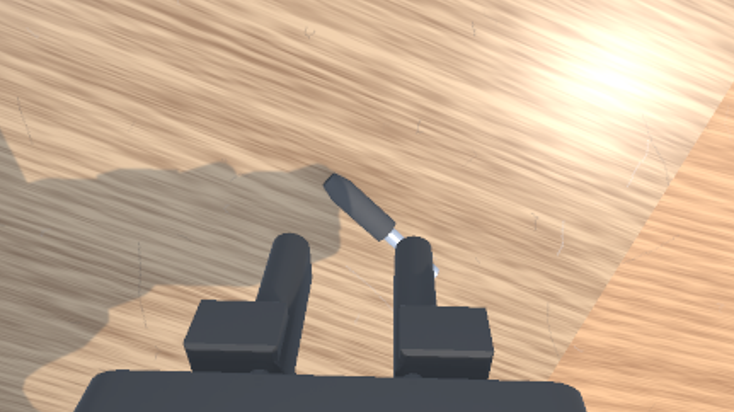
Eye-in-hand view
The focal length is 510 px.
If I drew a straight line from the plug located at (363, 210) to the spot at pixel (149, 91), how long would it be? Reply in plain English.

approx 3.8in

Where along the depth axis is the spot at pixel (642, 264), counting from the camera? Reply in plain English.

Roughly 9.0in from the viewpoint.

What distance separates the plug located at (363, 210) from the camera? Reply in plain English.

The depth is 8.2in.

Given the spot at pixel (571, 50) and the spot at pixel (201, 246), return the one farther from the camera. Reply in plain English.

My answer is the spot at pixel (201, 246).

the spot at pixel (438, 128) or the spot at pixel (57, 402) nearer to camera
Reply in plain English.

Should be the spot at pixel (438, 128).

